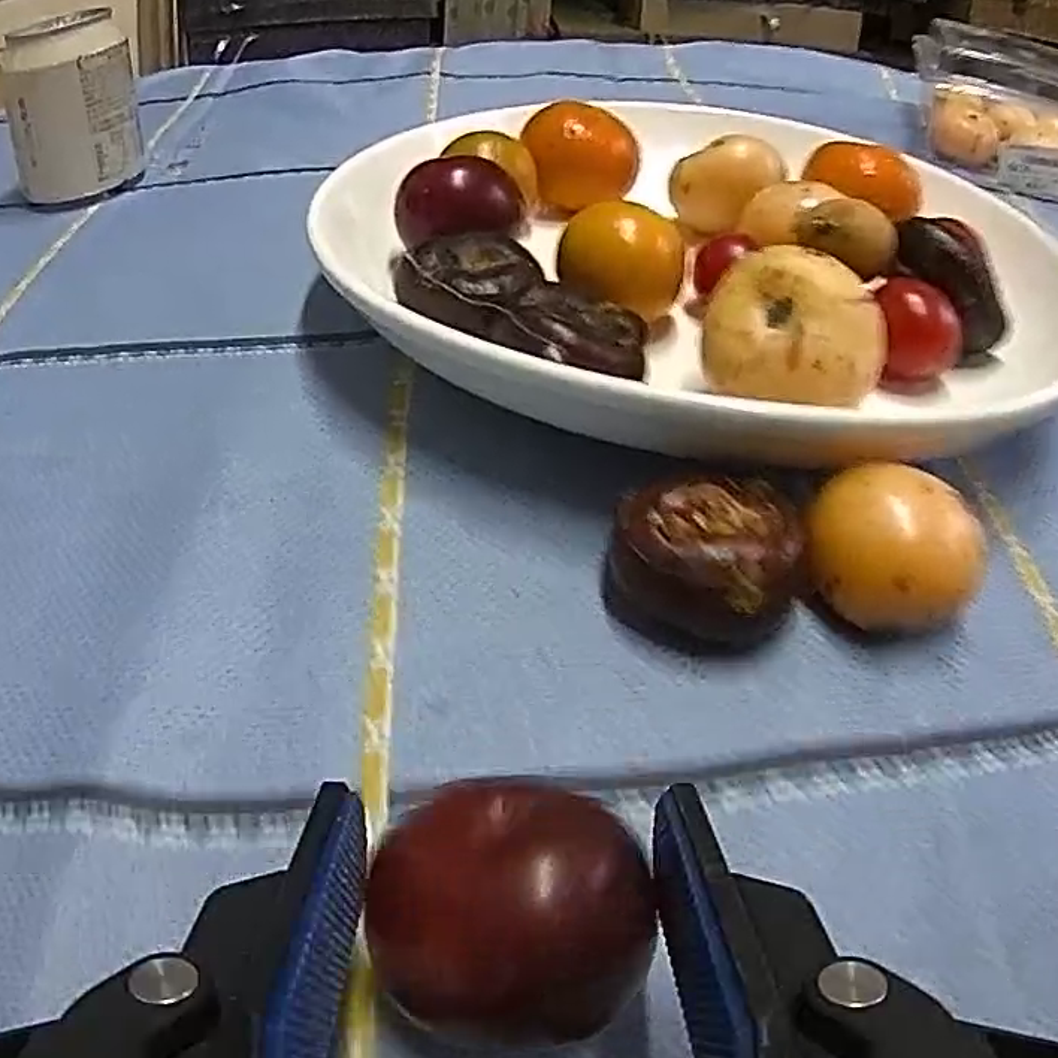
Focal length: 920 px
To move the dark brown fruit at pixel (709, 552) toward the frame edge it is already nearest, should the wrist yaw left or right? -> Left.
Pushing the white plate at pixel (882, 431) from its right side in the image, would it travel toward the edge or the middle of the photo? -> The middle.
